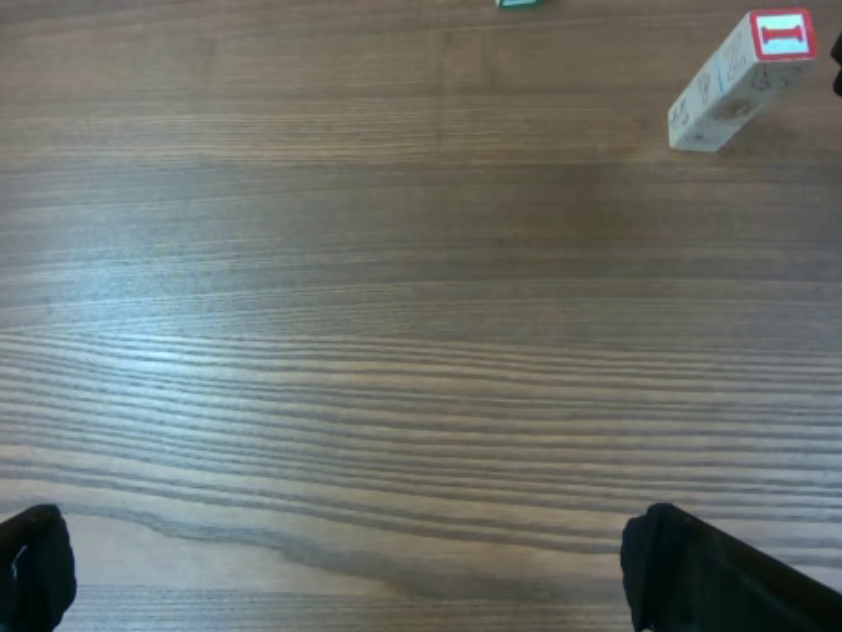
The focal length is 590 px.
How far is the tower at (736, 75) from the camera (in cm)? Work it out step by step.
True size ≈ 4.0 cm
Opposite edges: (714, 53), (765, 105)
Size in pixels = √((765 - 714)² + (105 - 53)²) = 73 px
Distance from the camera = focal length × true size / size in pixels = 590 × 4.0 / 73 = 32.3 cm
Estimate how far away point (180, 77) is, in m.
0.42
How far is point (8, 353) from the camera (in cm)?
38.5
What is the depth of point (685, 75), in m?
0.39
